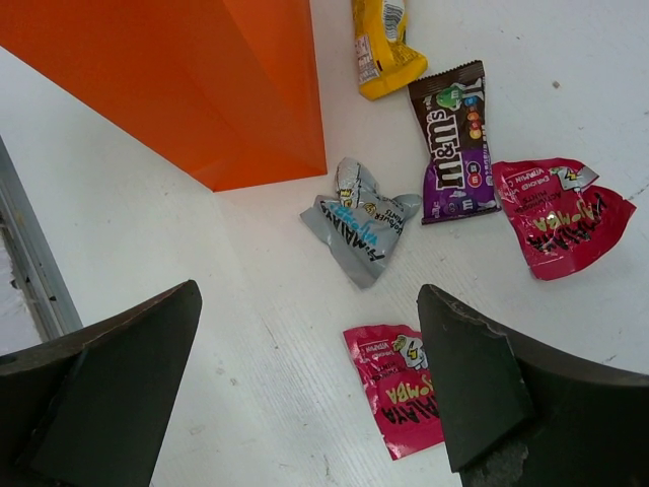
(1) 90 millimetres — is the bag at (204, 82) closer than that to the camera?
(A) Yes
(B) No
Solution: B
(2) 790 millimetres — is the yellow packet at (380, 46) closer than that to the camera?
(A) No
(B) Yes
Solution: B
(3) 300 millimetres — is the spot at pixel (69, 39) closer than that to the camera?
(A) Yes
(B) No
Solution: A
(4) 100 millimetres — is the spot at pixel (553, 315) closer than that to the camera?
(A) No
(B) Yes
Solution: A
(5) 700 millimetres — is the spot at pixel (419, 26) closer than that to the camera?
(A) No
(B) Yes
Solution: B
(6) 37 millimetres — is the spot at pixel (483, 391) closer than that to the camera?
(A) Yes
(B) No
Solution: B
